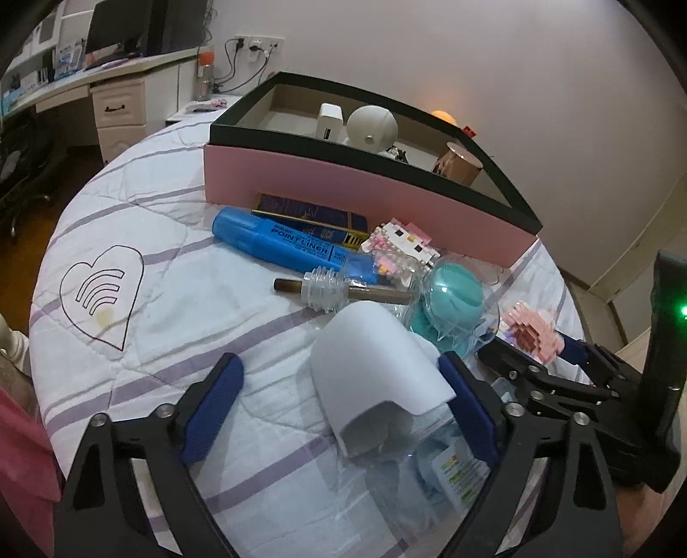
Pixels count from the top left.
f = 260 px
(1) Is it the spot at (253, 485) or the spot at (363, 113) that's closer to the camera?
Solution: spot at (253, 485)
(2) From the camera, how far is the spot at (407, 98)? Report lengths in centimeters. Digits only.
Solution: 104.0
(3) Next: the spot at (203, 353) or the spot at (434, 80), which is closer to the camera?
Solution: spot at (203, 353)
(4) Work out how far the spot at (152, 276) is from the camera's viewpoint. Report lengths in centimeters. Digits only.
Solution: 12.0
